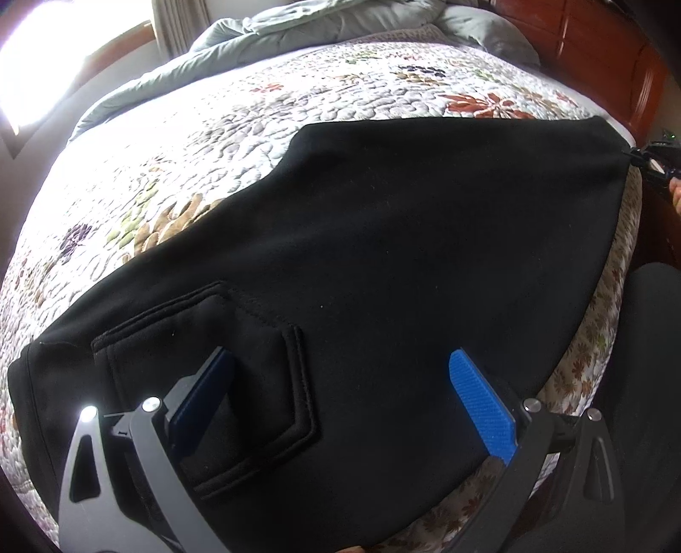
Operator: Are the camera and the stitched back pocket located at [255, 340] separated by more than 30 cm?
Robot: no
Operator: Find a floral quilt and give the pixel.
Robot: [212, 149]
